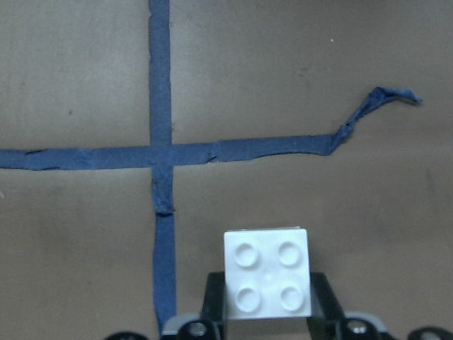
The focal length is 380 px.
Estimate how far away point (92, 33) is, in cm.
18.3
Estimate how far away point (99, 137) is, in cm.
17.6
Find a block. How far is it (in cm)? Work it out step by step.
Position in the image: (266, 261)
Edges: (265, 229), (268, 317)
Span in the image = sqrt((268 - 265)**2 + (317 - 229)**2) = 88 px
Physical span ~ 3.2 cm
Distance from the camera = focal length * physical span / span in the image = 380 * 3.2 / 88 = 13.8 cm
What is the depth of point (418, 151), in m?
0.17
